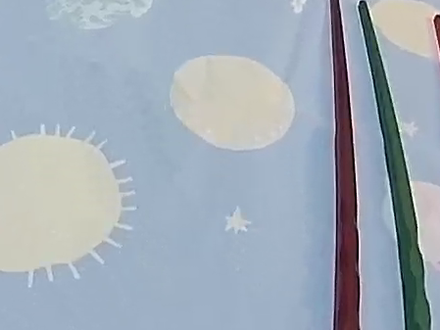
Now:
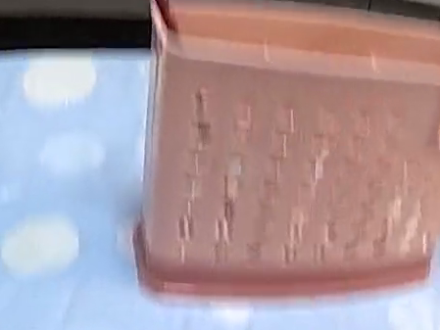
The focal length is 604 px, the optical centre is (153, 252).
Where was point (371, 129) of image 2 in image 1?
out of view
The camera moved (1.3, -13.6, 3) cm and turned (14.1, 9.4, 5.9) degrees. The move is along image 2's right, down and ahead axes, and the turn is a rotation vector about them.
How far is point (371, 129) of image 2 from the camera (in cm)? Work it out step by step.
Match in image 1: out of view, so can't triangulate
Depth ≈ 26.5 cm
